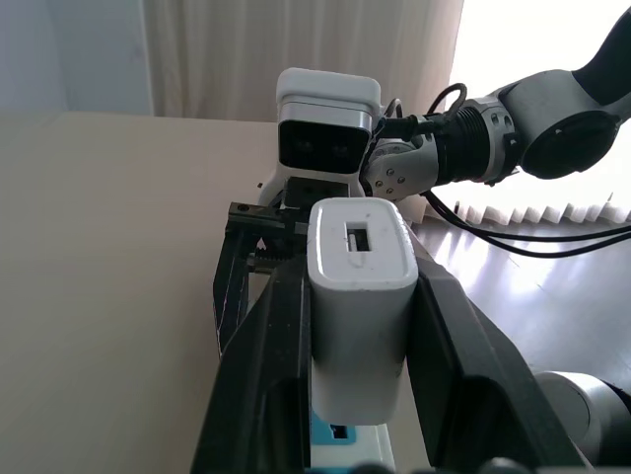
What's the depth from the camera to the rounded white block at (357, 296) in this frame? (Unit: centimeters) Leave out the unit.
7.7
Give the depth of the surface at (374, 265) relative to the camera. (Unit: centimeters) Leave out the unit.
8.1
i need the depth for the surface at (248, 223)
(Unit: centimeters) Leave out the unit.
20.8
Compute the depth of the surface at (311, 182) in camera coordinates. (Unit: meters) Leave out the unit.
0.224
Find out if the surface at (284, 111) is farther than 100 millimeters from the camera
yes
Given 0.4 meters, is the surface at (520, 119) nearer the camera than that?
yes
